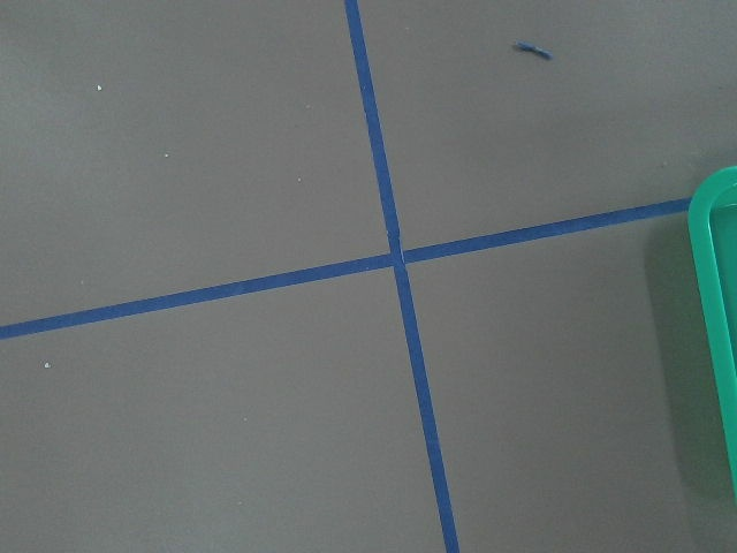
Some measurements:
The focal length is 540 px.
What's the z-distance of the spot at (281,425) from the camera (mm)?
approximately 405 mm
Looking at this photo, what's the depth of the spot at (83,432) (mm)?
approximately 411 mm
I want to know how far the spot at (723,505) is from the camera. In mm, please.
approximately 391 mm
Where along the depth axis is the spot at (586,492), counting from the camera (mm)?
approximately 396 mm
